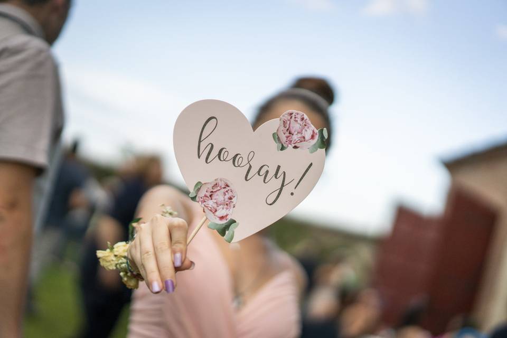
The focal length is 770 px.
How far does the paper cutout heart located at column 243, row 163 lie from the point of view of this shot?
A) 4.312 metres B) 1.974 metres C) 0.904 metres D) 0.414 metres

C

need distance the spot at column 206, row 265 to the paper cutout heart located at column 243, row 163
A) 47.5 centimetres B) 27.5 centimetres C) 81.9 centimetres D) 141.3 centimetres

B

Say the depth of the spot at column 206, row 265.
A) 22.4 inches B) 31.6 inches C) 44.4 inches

C

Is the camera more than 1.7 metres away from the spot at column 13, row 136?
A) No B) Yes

A

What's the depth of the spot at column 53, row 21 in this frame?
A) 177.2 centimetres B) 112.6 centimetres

B

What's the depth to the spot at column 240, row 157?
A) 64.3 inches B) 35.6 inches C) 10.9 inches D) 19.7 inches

B

